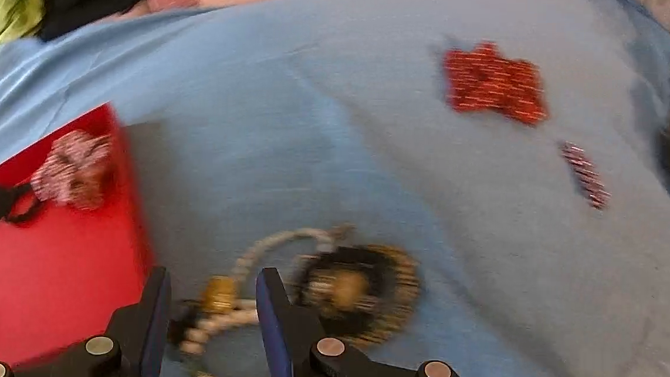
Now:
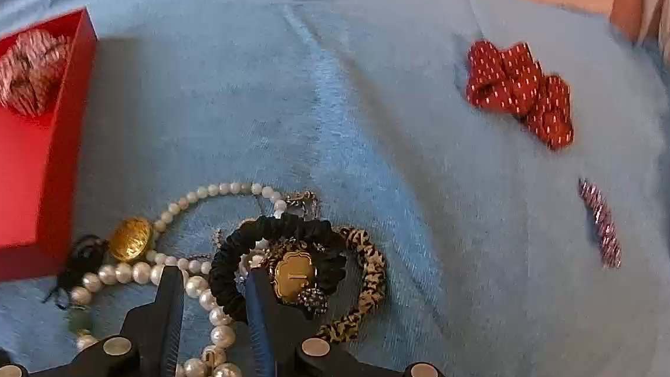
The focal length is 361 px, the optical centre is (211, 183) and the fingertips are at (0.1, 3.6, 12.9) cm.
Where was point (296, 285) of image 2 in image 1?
[354, 297]
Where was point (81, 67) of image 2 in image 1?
[126, 160]
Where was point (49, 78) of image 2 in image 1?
[102, 174]
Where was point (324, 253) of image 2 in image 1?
[369, 269]
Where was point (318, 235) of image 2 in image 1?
[365, 256]
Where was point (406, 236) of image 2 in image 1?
[428, 239]
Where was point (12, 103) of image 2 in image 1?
[71, 202]
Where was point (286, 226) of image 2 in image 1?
[337, 256]
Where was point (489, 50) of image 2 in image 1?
[461, 59]
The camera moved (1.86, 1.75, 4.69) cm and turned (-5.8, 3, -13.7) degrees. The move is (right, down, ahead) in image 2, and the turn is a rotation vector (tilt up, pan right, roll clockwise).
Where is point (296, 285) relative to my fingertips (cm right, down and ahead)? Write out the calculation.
Match in image 1: (354, 297)
Lens distortion: too large to triangulate
Depth by eye ≈ 14.6 cm
Right of the camera ≈ 3.6 cm
Down from the camera ≈ 4.3 cm
Offset = (right, down, depth) - fingertips = (3.6, 4.3, 14.6) - (0.1, 3.6, 12.9) = (3.5, 0.7, 1.7) cm
Between the fingers? maybe
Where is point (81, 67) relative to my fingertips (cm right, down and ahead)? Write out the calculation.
Match in image 1: (126, 160)
Lens distortion: too large to triangulate
Depth by eye ≈ 25.2 cm
Right of the camera ≈ -9.9 cm
Down from the camera ≈ -8.8 cm
Offset = (right, down, depth) - fingertips = (-9.9, -8.8, 25.2) - (0.1, 3.6, 12.9) = (-10.0, -12.4, 12.3) cm
Between the fingers? no
